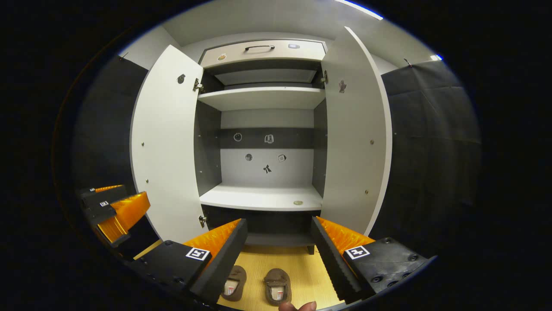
Prompt: If I drew a straight line from the shoe cabinet seen at (263, 201) to the small round disc seen at (297, 202), how long would it be?
Response: approx. 13.1 cm

Prompt: If I drew a straight line from the spot at pixel (213, 256) to the spot at pixel (280, 231), how long would it be?
Response: approx. 56.7 cm

Prompt: If I drew a straight line from the spot at pixel (274, 253) to the spot at pixel (367, 132), how long would it be?
Response: approx. 65.9 cm

Prompt: If I drew a straight line from the spot at pixel (291, 83) to the spot at pixel (363, 169), how long would it be?
Response: approx. 65.4 cm

Prompt: Depth-wise, which is further back, the small round disc seen at (297, 202) or the spot at pixel (363, 169)?
Response: the small round disc seen at (297, 202)

